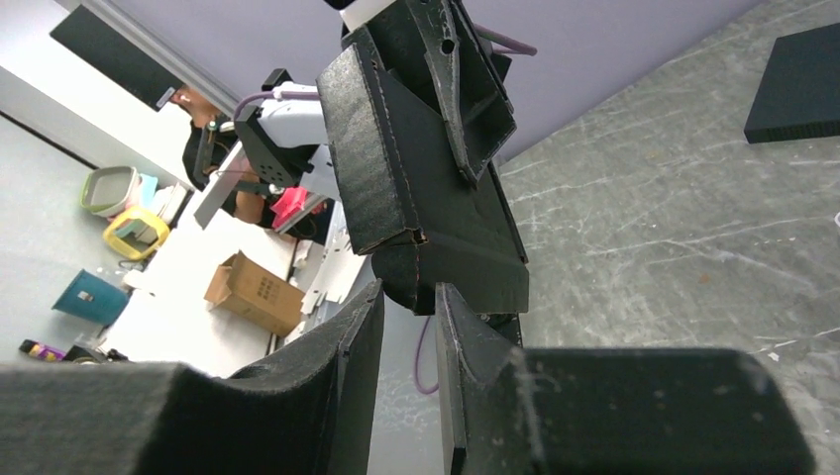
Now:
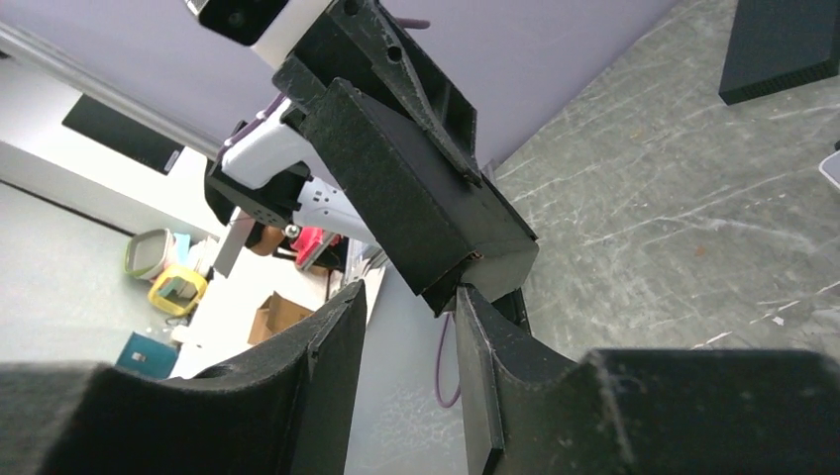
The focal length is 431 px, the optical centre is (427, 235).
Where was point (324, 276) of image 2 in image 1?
[292, 243]
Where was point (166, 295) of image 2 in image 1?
[123, 236]
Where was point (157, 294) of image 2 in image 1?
[114, 234]
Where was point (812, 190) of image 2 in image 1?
[822, 238]
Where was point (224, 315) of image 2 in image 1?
[183, 266]
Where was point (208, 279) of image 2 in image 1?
[171, 227]
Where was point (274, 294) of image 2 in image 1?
[239, 253]
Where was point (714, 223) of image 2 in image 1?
[721, 254]
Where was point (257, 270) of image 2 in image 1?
[226, 226]
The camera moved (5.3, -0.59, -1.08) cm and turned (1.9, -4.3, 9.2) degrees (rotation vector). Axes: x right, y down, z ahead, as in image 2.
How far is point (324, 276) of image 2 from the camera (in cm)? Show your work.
In image 1: (292, 243)
Lens distortion: small
With the camera's turn undone = (292, 243) rotated by (-1.9, 4.3, -9.2) degrees = (330, 275)
Disparity in x = 330 - 324 = 6 px, too small to triangulate
Estimated depth ≈ 360.3 cm
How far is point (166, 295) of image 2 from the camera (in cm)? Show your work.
In image 1: (123, 236)
Lens distortion: small
With the camera's turn undone = (123, 236) rotated by (-1.9, 4.3, -9.2) degrees = (173, 294)
Disparity in x = 173 - 166 = 7 px, too small to triangulate
Estimated depth ≈ 291.8 cm
